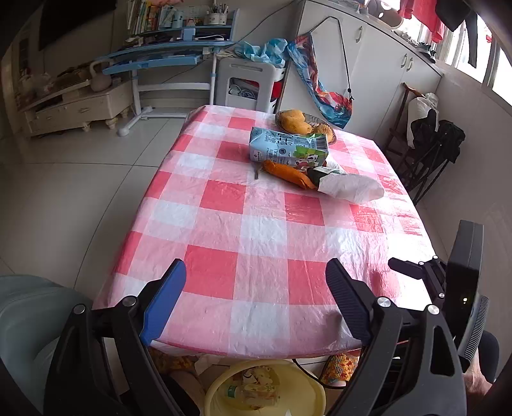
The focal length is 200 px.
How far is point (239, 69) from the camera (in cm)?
93.1
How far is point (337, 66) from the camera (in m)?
0.889
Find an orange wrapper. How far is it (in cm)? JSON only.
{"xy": [288, 174], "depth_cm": 28.7}
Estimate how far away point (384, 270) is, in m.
0.221
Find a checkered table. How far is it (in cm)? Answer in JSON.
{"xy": [223, 230], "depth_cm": 22.7}
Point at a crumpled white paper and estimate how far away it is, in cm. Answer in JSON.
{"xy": [348, 189], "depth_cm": 25.6}
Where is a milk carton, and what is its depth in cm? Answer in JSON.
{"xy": [288, 147], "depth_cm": 29.0}
